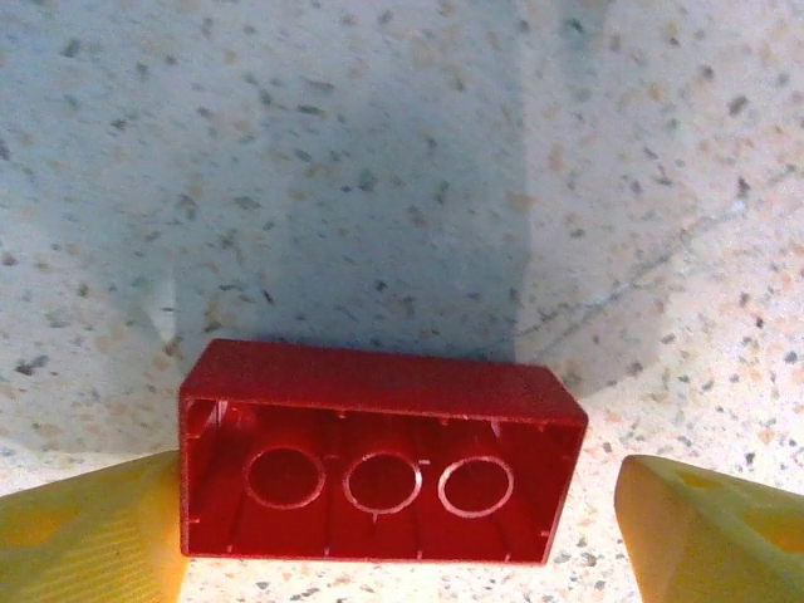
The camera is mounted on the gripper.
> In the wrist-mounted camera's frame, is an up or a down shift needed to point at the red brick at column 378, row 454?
Up.
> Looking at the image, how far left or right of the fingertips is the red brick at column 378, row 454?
Left 0.5 cm.
